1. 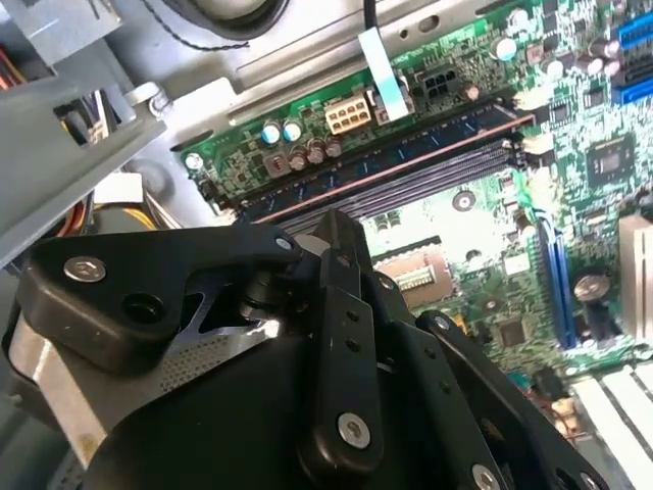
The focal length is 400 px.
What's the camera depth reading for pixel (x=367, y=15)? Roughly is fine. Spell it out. sixteen centimetres
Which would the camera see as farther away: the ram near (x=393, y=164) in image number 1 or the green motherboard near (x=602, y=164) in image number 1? the green motherboard
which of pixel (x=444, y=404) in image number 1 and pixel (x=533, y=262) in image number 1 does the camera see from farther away pixel (x=533, y=262) in image number 1
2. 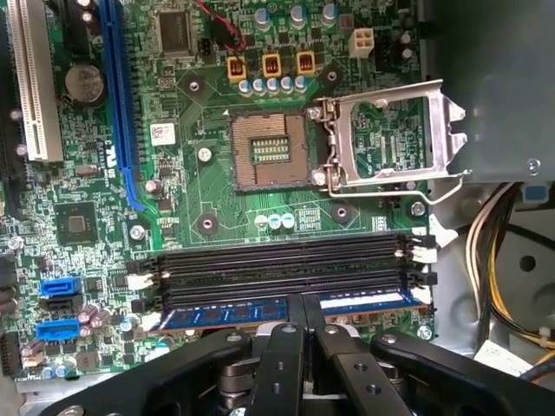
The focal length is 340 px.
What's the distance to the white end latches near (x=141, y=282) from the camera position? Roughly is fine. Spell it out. seventeen centimetres
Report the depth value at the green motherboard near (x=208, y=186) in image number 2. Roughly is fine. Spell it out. nineteen centimetres
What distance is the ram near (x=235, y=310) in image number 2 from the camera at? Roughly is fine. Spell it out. eighteen centimetres
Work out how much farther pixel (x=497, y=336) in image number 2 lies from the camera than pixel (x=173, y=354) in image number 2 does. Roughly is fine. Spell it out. eleven centimetres
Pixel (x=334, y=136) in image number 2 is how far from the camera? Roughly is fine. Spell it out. eighteen centimetres
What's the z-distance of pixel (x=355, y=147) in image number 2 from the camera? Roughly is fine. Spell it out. nineteen centimetres
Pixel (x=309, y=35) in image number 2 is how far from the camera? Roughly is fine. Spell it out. eighteen centimetres
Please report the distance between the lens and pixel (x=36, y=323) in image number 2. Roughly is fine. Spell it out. nineteen centimetres
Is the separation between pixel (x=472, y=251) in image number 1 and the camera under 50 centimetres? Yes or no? yes
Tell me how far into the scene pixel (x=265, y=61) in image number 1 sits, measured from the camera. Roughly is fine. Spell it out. nineteen centimetres
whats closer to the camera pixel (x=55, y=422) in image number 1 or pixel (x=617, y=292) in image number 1 pixel (x=55, y=422) in image number 1
